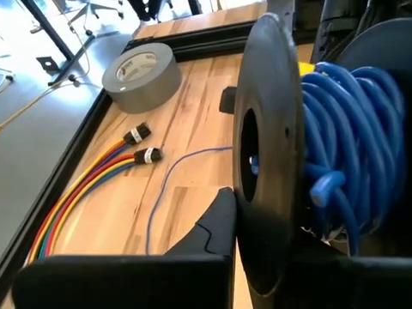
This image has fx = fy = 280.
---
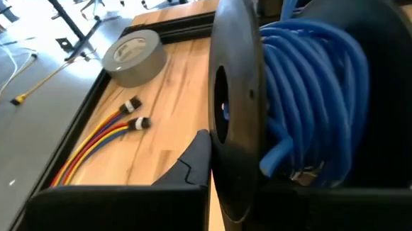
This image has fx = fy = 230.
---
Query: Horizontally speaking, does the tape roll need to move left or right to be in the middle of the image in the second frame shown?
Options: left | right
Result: right
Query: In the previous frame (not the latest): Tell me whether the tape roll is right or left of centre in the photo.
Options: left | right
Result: left
